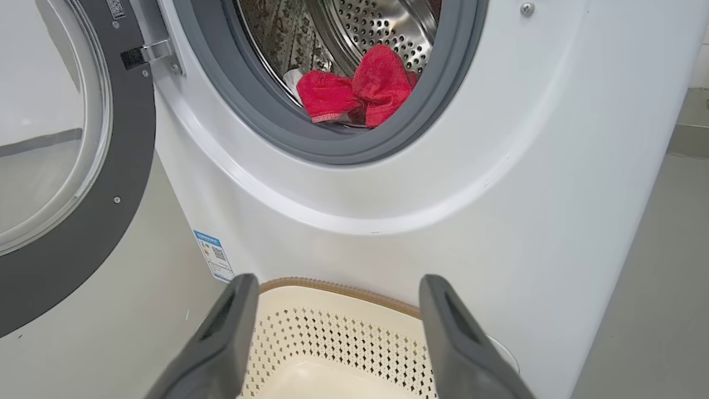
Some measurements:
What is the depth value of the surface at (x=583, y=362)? about 0.395 metres
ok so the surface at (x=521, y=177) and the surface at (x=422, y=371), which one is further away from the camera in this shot the surface at (x=422, y=371)
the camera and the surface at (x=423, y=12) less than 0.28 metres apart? no
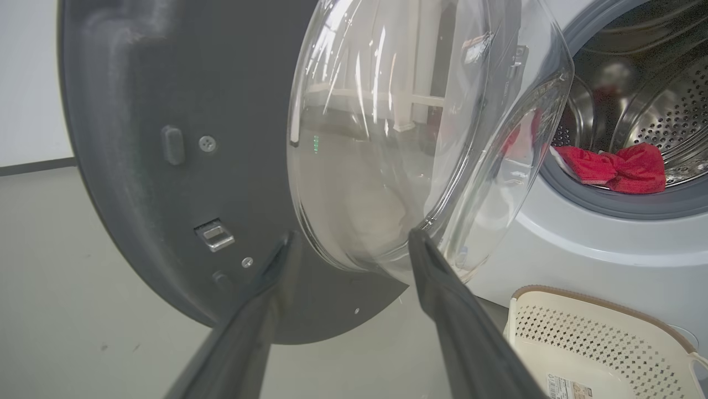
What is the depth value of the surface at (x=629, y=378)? about 0.471 metres
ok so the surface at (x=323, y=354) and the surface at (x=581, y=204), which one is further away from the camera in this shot the surface at (x=323, y=354)
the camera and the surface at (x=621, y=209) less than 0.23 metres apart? no
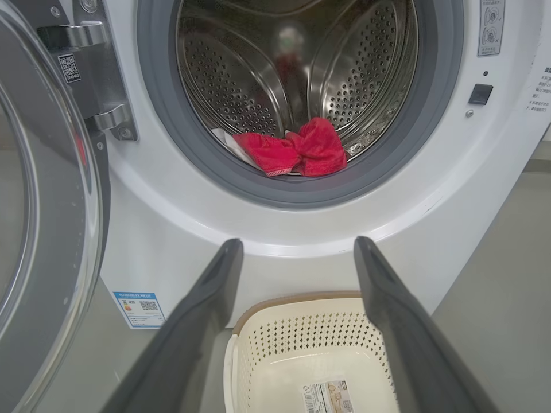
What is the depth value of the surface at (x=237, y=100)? about 0.642 metres
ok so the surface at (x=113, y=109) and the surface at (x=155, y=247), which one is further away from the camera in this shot the surface at (x=155, y=247)
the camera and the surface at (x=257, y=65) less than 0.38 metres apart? no
